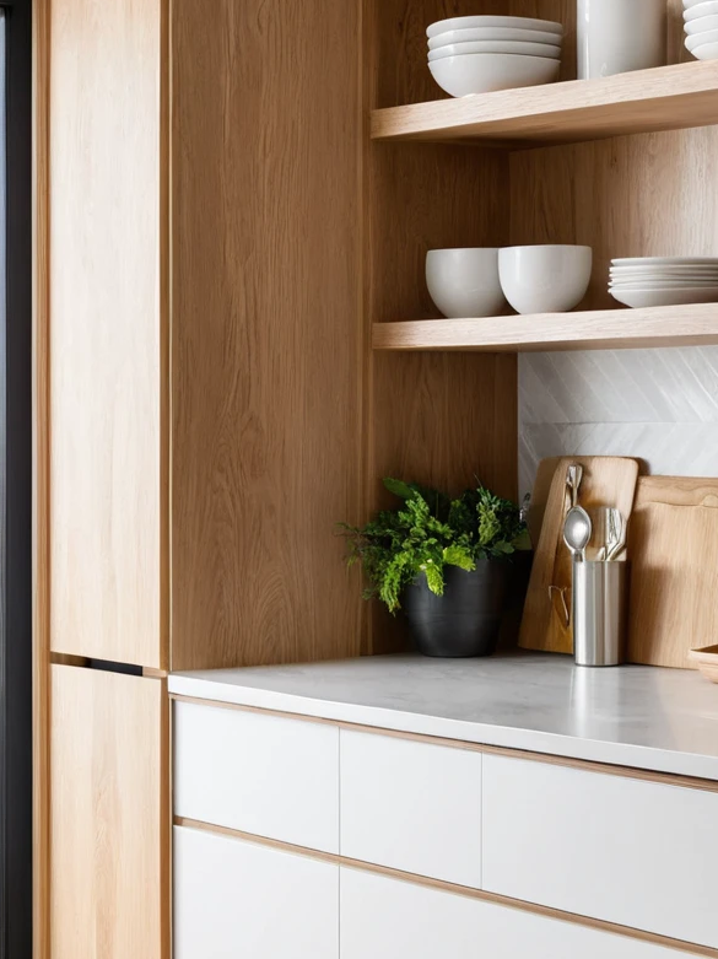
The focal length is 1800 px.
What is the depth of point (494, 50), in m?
3.498
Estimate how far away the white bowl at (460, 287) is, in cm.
365.6
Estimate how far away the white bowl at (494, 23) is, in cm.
348.4
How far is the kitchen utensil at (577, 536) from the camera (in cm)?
359.8
